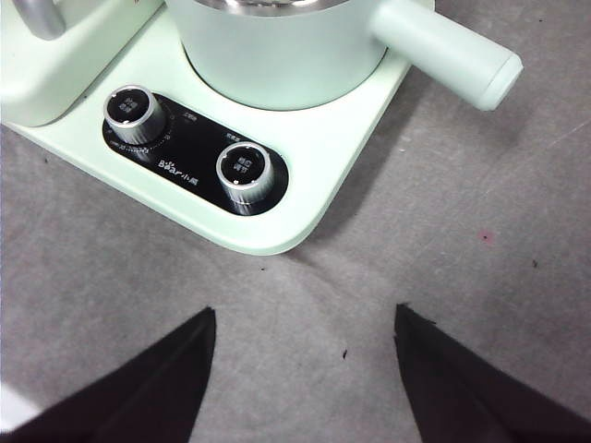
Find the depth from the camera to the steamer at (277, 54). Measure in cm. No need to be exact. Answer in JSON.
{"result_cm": 23}

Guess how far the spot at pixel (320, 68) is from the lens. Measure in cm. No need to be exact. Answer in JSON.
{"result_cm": 25}

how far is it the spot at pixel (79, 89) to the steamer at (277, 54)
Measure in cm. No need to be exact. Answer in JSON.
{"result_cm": 15}

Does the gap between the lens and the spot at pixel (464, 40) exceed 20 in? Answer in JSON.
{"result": false}

